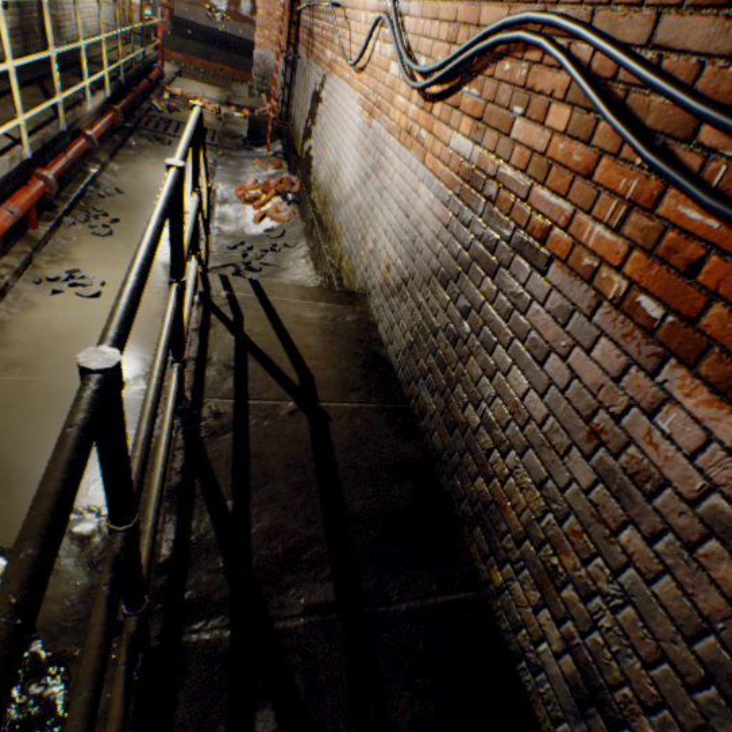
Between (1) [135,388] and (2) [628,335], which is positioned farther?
(1) [135,388]

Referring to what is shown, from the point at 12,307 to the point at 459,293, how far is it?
167 inches

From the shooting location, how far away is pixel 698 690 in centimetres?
105

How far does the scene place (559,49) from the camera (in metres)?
1.53

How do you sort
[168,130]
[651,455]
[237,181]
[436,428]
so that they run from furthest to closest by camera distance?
[168,130] > [237,181] > [436,428] > [651,455]

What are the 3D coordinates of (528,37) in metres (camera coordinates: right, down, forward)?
(0.64, -1.29, 1.69)

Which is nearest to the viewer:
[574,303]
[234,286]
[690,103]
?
[690,103]

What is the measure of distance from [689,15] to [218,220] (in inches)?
254

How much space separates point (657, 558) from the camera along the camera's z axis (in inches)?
46.2

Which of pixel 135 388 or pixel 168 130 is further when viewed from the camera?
pixel 168 130

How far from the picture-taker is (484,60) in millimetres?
2137

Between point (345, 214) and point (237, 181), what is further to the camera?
point (237, 181)

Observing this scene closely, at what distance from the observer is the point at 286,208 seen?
7056mm

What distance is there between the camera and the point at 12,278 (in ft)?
14.6

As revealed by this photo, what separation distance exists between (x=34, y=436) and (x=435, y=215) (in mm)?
3178

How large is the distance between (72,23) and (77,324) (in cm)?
978

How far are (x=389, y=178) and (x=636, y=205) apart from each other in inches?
99.5

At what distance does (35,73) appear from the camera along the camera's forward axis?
7.18 m

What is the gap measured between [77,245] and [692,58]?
239 inches

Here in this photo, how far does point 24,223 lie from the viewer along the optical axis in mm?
5078

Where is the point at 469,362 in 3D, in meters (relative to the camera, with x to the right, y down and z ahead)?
(0.54, -0.02, 2.21)

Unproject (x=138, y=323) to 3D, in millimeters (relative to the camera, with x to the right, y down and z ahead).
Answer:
(-2267, -422, 4501)

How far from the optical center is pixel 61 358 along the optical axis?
3.88 metres
